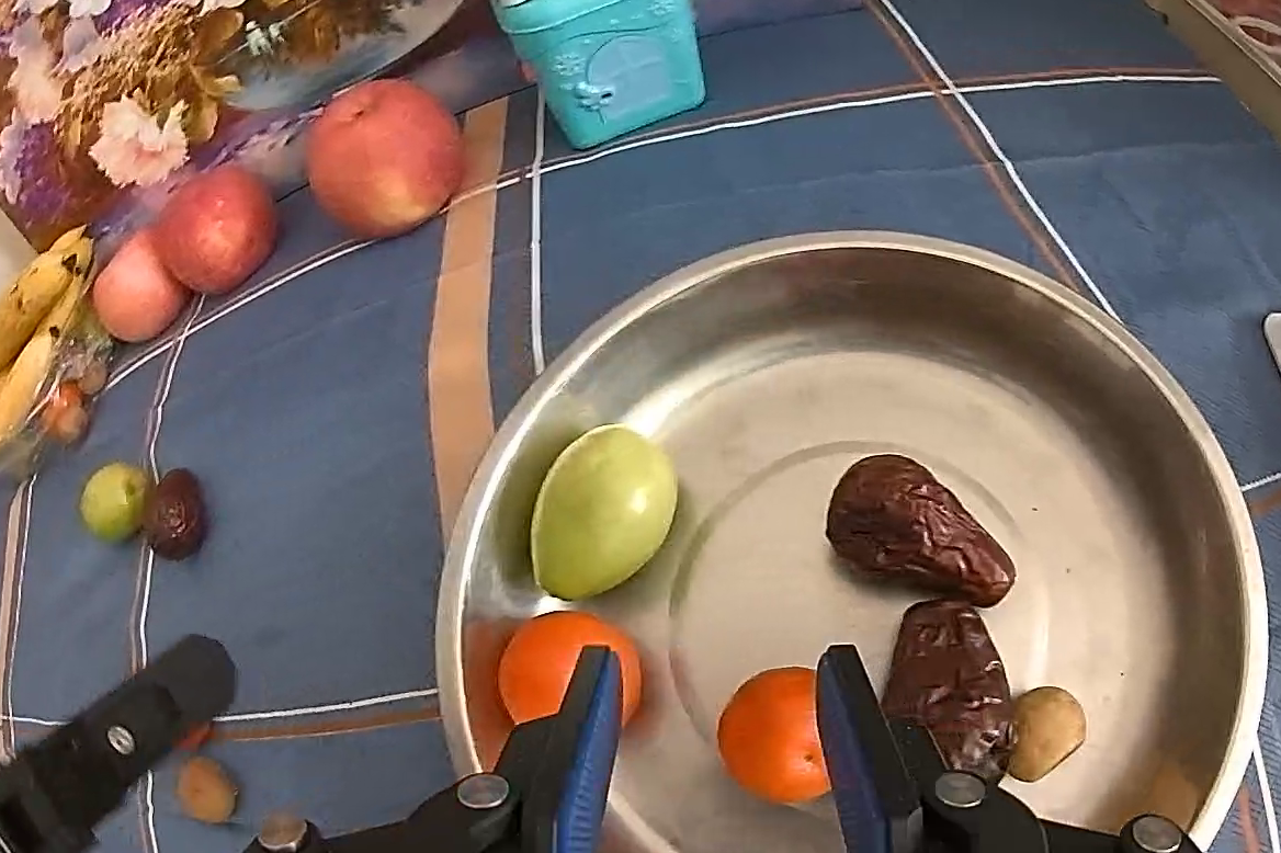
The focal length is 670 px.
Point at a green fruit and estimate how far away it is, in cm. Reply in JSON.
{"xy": [603, 513], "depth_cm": 17.7}
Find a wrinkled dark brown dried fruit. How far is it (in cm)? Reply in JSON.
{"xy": [895, 523], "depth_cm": 16.7}
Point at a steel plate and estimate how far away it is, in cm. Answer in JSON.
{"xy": [785, 360], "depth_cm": 21.3}
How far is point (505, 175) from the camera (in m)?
0.278
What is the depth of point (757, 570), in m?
0.197
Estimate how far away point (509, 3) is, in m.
0.206
